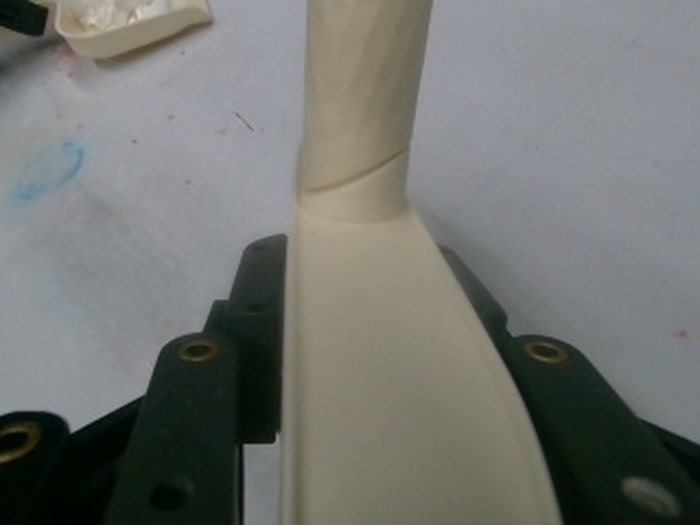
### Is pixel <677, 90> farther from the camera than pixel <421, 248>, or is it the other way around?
Pixel <677, 90>

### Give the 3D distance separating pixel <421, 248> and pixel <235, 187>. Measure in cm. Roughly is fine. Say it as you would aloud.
Sixteen centimetres

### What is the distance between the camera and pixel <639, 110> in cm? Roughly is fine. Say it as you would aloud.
Twenty centimetres

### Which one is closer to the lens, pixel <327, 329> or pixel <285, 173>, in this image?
Pixel <327, 329>

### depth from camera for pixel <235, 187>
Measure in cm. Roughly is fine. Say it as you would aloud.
Twenty-four centimetres

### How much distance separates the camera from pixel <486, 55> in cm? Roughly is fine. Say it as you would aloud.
Twenty-four centimetres

